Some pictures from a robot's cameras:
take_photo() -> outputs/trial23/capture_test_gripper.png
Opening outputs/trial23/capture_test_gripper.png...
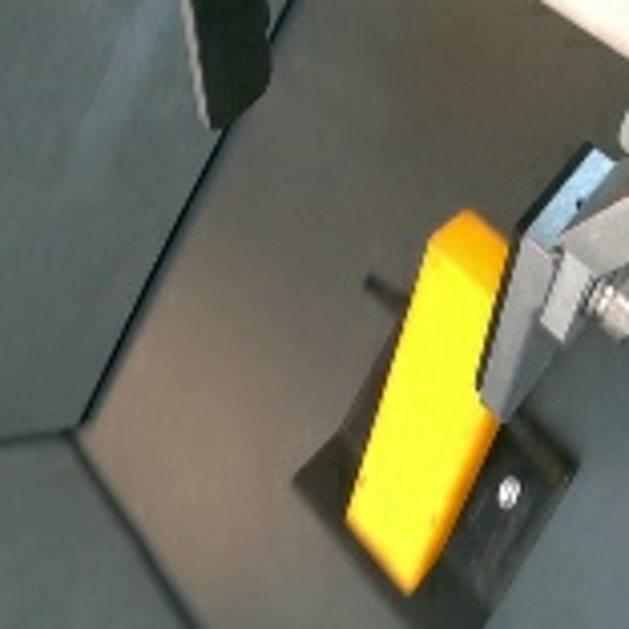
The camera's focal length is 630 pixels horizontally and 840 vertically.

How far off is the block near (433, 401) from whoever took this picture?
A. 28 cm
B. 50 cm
A
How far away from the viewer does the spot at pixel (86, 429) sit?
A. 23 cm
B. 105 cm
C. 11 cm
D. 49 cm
D
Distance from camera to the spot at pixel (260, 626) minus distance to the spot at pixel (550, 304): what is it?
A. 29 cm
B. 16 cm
A
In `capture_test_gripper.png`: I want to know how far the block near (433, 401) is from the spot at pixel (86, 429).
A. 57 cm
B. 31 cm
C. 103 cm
B
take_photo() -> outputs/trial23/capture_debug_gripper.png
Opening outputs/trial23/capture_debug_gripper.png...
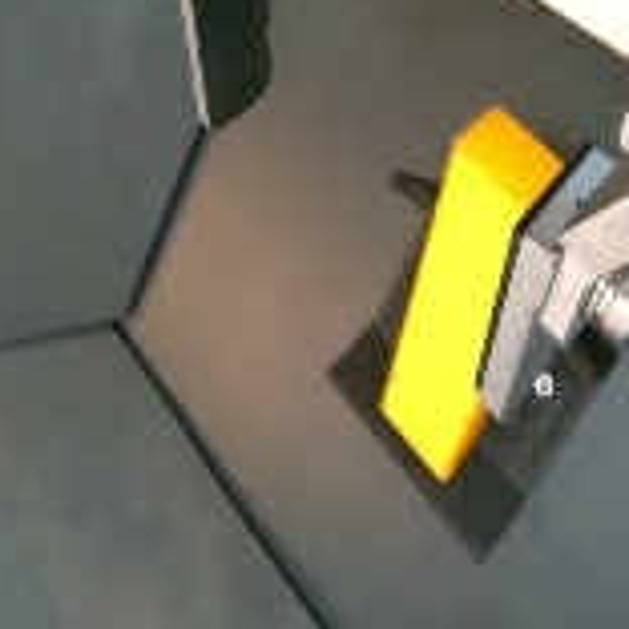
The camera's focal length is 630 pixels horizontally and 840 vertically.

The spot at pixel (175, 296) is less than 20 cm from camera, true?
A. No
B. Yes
A
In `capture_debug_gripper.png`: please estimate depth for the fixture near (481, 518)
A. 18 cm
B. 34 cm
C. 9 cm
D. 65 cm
B
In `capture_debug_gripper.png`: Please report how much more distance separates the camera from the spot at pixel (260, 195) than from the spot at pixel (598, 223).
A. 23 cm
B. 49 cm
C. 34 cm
C
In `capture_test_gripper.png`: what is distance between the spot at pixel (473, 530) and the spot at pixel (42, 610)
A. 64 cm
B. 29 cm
B
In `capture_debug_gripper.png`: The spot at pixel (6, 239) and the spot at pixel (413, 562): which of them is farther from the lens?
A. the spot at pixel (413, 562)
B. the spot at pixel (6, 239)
B
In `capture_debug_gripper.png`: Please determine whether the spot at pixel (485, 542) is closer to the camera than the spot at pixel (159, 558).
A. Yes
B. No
A
